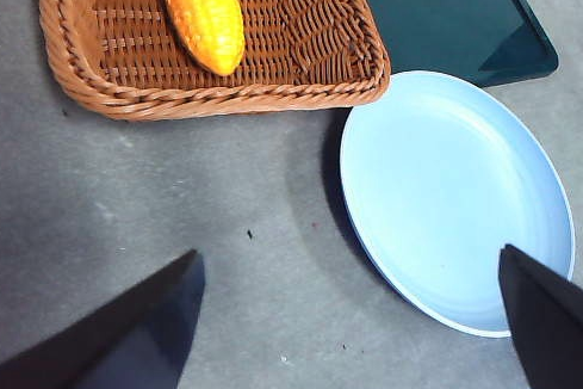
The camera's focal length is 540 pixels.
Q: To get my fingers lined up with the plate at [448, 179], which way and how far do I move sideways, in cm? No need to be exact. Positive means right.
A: 7
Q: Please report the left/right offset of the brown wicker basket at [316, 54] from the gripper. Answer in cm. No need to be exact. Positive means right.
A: -3
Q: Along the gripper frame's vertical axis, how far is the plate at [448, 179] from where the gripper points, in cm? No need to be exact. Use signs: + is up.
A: -11
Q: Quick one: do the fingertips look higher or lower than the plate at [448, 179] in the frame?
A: lower
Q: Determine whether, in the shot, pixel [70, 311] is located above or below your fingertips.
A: below
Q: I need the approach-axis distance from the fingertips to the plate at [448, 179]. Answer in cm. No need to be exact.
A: 27
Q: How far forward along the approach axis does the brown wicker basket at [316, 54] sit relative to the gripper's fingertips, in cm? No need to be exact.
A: 27
